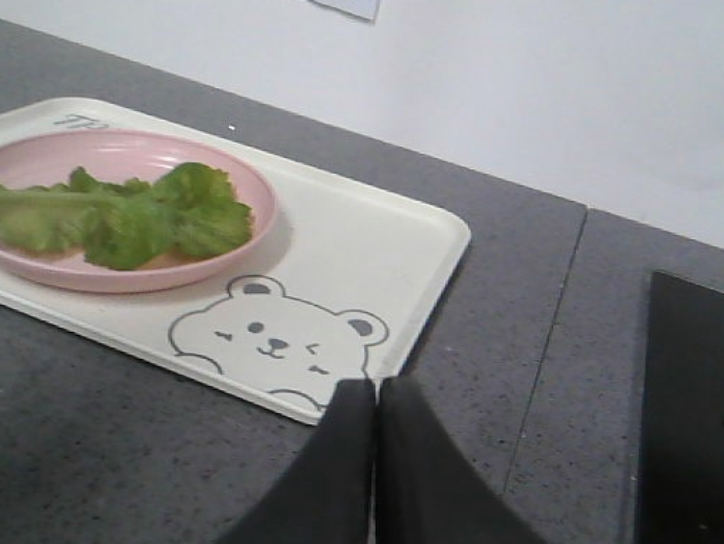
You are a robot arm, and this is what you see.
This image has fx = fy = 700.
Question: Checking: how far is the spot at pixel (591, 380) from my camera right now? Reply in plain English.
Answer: The camera is 436mm from the spot at pixel (591, 380).

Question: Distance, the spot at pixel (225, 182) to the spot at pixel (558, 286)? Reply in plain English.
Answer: Roughly 259mm.

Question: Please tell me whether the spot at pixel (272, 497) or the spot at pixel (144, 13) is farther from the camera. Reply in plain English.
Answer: The spot at pixel (144, 13) is further.

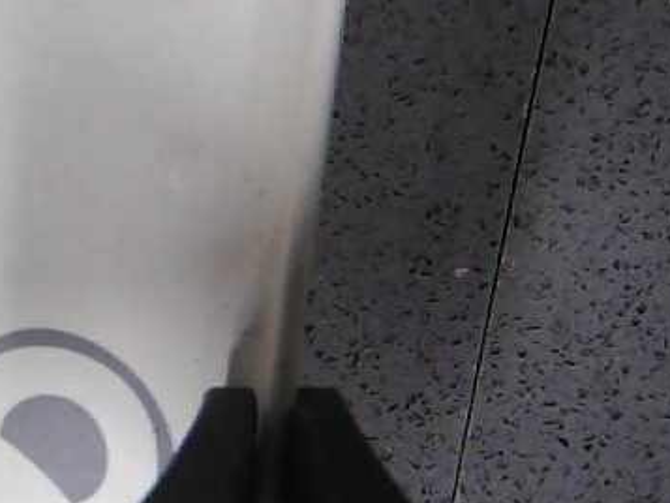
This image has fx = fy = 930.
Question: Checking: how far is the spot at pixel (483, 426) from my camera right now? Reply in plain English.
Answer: The camera is 262mm from the spot at pixel (483, 426).

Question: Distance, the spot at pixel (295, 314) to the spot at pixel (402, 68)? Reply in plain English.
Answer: Roughly 147mm.

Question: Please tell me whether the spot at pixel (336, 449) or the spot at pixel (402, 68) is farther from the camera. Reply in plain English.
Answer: The spot at pixel (402, 68) is further.

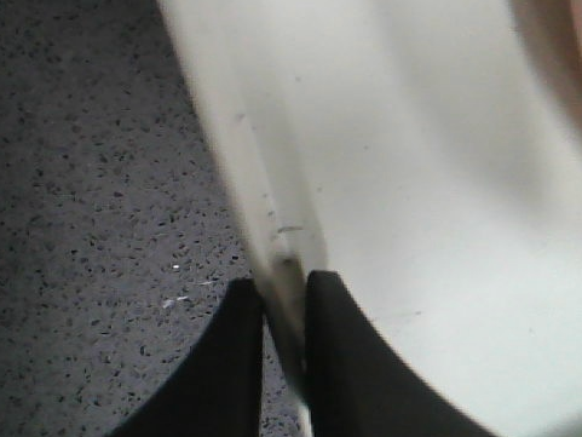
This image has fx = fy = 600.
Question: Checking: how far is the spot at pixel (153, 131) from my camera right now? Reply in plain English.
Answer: The camera is 238mm from the spot at pixel (153, 131).

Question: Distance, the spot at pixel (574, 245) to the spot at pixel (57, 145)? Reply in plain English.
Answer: Roughly 183mm.

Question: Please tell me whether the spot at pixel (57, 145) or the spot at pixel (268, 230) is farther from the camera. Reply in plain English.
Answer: The spot at pixel (57, 145) is further.

